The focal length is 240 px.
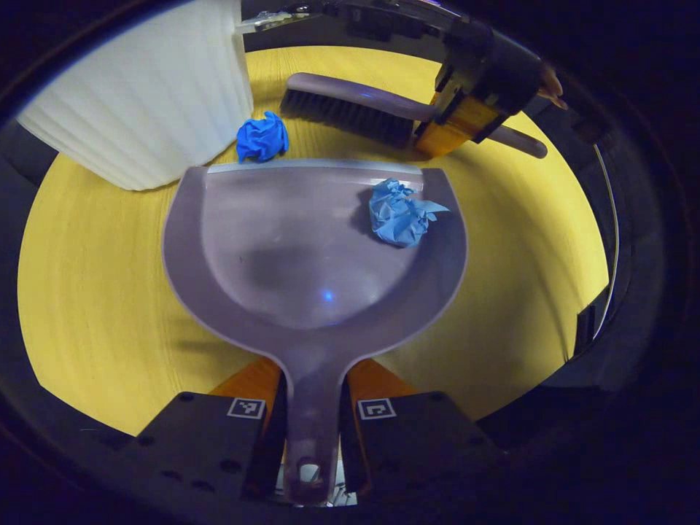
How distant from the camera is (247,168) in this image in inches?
6.08

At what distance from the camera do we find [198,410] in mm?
55

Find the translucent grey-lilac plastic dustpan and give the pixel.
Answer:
[297, 262]

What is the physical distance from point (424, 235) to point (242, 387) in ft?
0.521

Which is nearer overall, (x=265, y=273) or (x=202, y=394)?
(x=202, y=394)

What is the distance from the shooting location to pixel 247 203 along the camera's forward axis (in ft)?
0.510

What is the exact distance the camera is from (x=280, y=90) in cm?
20.7

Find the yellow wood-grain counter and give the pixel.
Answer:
(86, 292)

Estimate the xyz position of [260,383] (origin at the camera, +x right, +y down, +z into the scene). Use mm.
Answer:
(-39, 64, 89)

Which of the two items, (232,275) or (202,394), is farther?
(232,275)

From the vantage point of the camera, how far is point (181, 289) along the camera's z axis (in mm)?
105

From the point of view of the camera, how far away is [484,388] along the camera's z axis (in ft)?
0.507

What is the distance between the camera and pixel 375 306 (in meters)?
0.151

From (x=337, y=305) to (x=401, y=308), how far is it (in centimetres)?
4.1

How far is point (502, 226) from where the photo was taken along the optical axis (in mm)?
197

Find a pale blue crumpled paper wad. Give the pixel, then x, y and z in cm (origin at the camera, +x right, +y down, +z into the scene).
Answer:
(399, 214), at (3.6, -3.8, 16.0)

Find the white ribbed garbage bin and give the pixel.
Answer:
[152,102]

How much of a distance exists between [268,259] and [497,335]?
0.660 ft

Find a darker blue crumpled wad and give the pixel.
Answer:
(262,138)

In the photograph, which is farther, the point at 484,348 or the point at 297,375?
the point at 484,348

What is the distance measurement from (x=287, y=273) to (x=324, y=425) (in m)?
0.108

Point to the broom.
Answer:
(356, 109)

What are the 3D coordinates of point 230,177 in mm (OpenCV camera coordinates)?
(-90, -77, 153)
